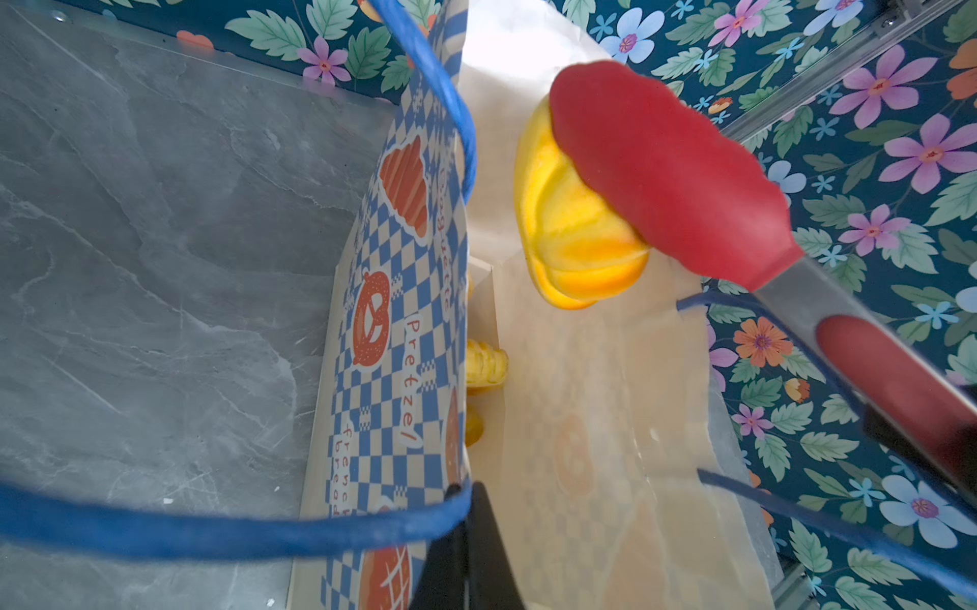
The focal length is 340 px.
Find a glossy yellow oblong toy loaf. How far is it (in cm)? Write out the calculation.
Location: (585, 248)
Opposite edges: (516, 156), (612, 296)
Size in pixels = √((612 − 516)² + (296 − 156)²) = 170 px
Real size ≈ 7.5 cm
Distance = focal length × real size / size in pixels = 340 × 7.5 / 170 = 15.0 cm
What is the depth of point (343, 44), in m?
0.406
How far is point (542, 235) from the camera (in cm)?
15.4
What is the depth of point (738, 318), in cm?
66.5
